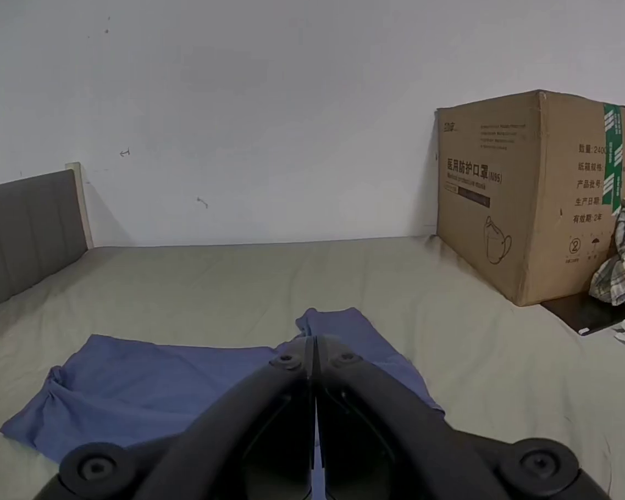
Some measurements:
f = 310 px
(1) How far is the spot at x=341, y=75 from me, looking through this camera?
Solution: approximately 1003 mm
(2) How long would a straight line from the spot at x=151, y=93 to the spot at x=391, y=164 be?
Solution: approximately 986 mm
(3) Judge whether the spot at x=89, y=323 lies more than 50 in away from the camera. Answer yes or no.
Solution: no
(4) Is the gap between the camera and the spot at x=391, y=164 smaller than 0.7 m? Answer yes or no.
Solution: no
